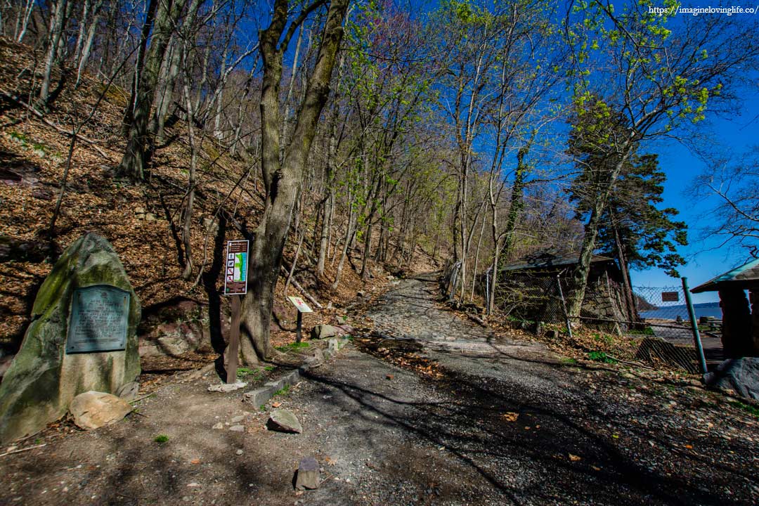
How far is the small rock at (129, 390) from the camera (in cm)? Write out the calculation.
Edge pixels: (137, 381), (126, 401)
Actual size ≈ 27.2 cm
Size in the image = √((137 - 126)² + (401 - 381)²) = 23 px
Focal length ≈ 330 px
Distance from the camera = focal length · actual size / size in the image = 330 · 27.2 / 23 = 390.3 cm
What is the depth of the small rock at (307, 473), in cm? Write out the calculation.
Edge pixels: (307, 456), (307, 489)
Actual size ≈ 27.8 cm
Size in the image = 489 - 456 = 33 px
Distance from the camera = focal length · actual size / size in the image = 330 · 27.8 / 33 = 278.0 cm
